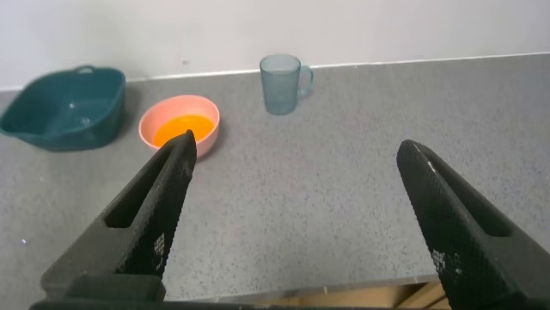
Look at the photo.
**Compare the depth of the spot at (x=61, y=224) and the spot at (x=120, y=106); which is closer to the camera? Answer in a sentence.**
Weighing the spot at (x=61, y=224) against the spot at (x=120, y=106) for camera distance, the nearer is the spot at (x=61, y=224).

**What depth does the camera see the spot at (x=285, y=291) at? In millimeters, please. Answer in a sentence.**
The distance between the lens and the spot at (x=285, y=291) is 387 mm.

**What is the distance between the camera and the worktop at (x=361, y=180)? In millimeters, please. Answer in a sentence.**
The worktop at (x=361, y=180) has a depth from the camera of 508 mm.

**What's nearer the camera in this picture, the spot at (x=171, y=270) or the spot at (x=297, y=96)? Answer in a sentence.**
From the camera's viewpoint, the closer of the spot at (x=171, y=270) and the spot at (x=297, y=96) is the spot at (x=171, y=270).

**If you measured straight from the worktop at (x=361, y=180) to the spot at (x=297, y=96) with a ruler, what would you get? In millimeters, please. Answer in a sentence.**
The vector from the worktop at (x=361, y=180) to the spot at (x=297, y=96) has a length of 239 mm.

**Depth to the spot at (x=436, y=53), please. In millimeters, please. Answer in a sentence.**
The distance between the lens and the spot at (x=436, y=53) is 759 mm.

